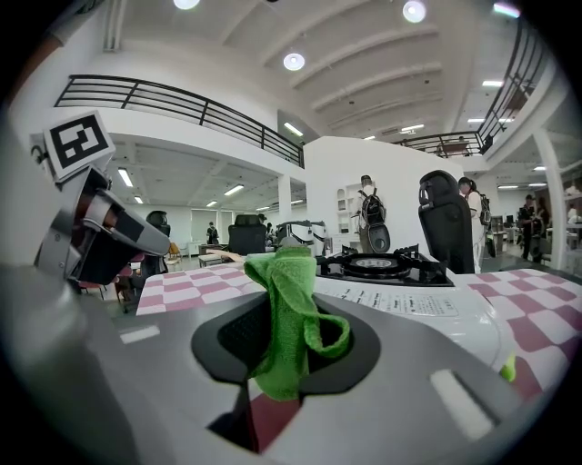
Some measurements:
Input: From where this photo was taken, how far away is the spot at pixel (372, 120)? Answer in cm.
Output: Its depth is about 492.5cm.
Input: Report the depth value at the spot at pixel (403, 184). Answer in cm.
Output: I'd estimate 235.3cm.
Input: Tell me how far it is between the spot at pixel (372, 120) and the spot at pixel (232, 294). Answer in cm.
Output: Around 805.5cm, point to point.
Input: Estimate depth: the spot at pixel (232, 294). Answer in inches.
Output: About 11.8in from the camera.
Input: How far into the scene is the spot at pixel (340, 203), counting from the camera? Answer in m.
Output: 3.209m from the camera.
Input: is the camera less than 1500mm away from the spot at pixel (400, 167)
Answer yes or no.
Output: No.
